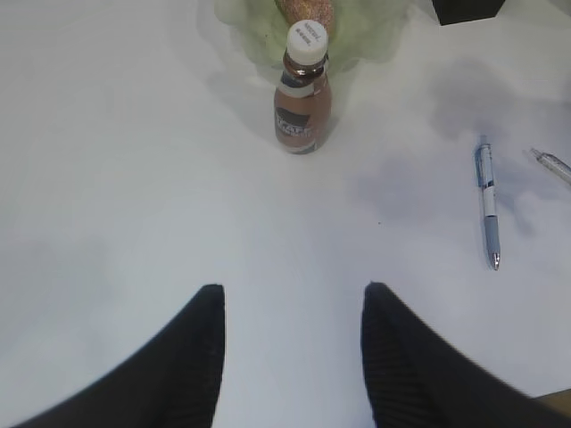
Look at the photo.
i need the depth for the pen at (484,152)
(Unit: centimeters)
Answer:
48.1 centimeters
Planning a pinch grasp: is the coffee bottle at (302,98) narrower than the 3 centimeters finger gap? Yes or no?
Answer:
no
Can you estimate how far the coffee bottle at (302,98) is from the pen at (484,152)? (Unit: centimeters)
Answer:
22.5 centimeters
